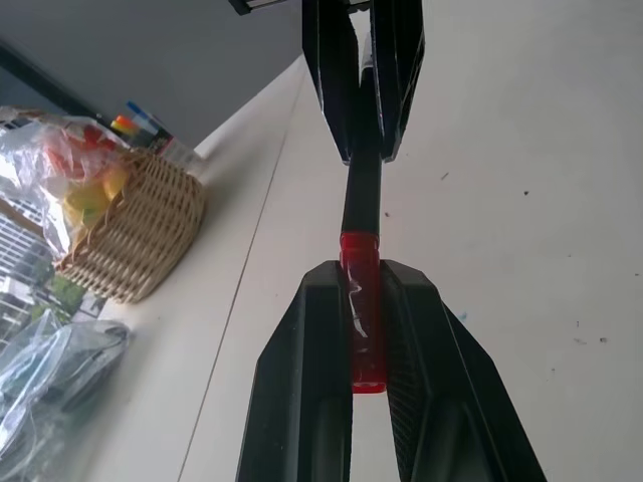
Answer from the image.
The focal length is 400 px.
Which is closest to the camera between the surface at [239, 193] and the small red cap seen at [362, 301]?
A: the surface at [239, 193]
B: the small red cap seen at [362, 301]
=> B
What is the distance between the surface at [475, 171] and the surface at [15, 135], measured point to point?
A: 2.59 metres
B: 1.48 metres
C: 0.49 metres
D: 0.85 metres
=> C
Is the gap between the camera and the surface at [15, 135] smaller than 0.85 metres?
A: No
B: Yes
=> B
What is the depth value of the surface at [473, 241]?
A: 0.19 metres
B: 0.31 metres
C: 0.51 metres
=> A
How much depth separates the surface at [75, 152] from the surface at [126, 315]?
A: 0.18 metres
B: 0.07 metres
C: 0.11 metres
=> B
